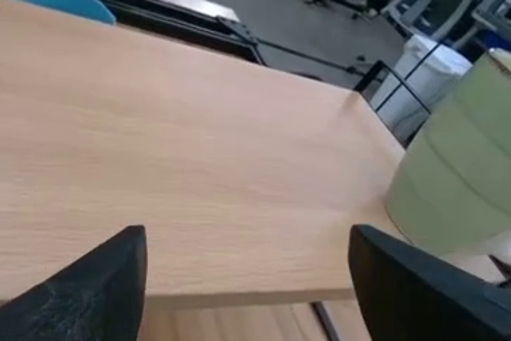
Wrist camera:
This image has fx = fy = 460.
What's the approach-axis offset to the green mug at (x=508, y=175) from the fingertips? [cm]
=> 11 cm
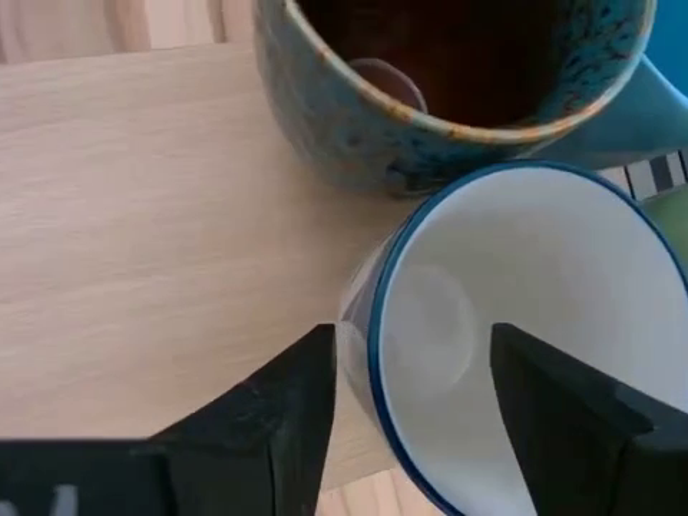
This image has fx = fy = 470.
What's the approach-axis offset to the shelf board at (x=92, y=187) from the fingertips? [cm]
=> 9 cm
